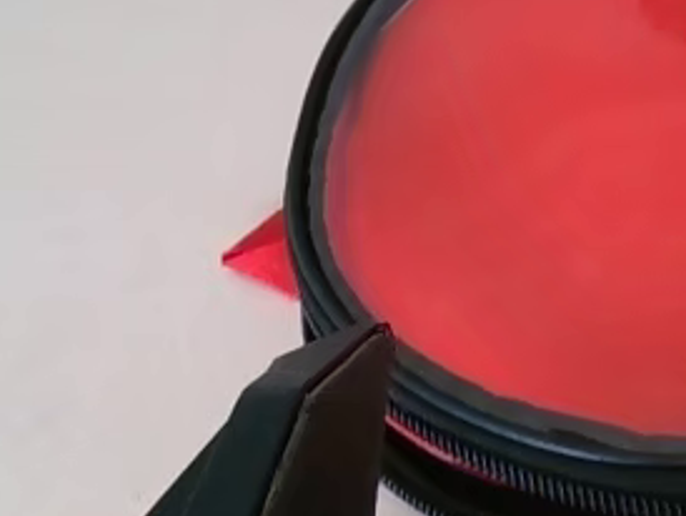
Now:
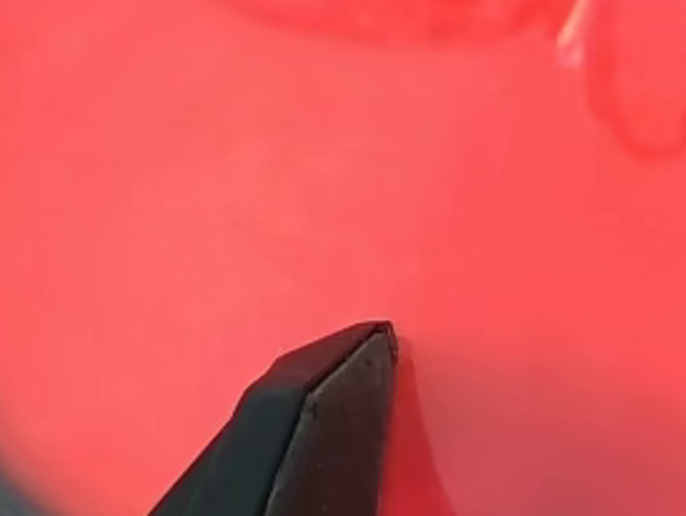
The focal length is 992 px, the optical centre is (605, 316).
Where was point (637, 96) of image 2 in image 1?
out of view
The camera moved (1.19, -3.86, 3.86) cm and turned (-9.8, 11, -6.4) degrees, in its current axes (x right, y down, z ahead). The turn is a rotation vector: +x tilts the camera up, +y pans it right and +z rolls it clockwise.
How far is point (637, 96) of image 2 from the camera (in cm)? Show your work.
In image 1: out of view, so can't triangulate
Estimated depth ≈ 13.9 cm
